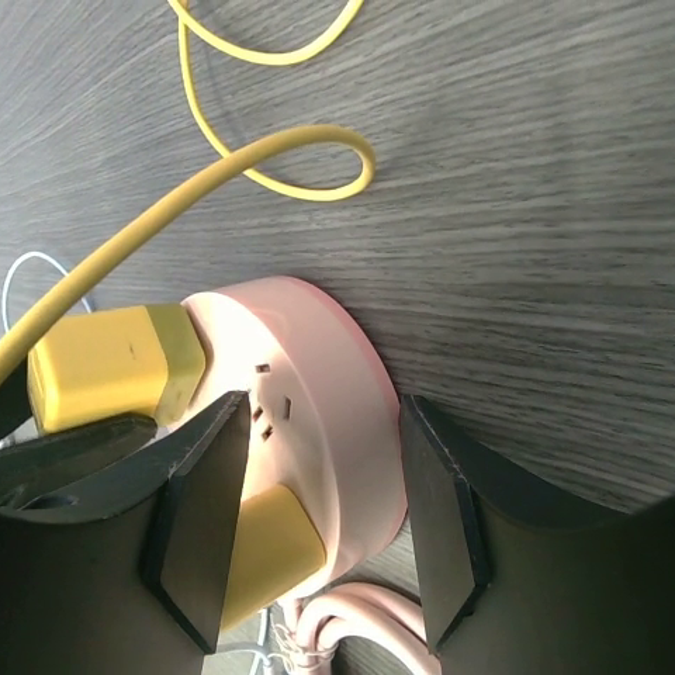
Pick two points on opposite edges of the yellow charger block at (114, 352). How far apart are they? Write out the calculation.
Physical size ≈ 3.0 cm
Edges: (112, 310), (119, 412)
Apparent size = sqrt((119 - 112)^2 + (412 - 310)^2) = 102 px
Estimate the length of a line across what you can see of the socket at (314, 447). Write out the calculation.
Physical size ≈ 8.8 cm
Edges: (220, 290), (377, 552)
Apparent size = sqrt((377 - 220)^2 + (552 - 290)^2) = 305 px
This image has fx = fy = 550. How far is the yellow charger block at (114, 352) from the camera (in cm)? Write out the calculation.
Depth = focal length * physical size / apparent size = 550 * 3.0 / 102 = 16.2 cm
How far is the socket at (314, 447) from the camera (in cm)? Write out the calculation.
Depth = focal length * physical size / apparent size = 550 * 8.8 / 305 = 15.9 cm
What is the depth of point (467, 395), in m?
0.137
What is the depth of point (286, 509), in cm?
14.8
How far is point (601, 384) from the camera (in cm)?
11.1
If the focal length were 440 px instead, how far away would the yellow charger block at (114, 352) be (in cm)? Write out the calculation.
Depth = focal length * physical size / apparent size = 440 * 3.0 / 102 = 12.9 cm
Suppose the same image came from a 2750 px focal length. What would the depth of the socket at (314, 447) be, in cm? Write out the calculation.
Depth = focal length * physical size / apparent size = 2750 * 8.8 / 305 = 79.3 cm
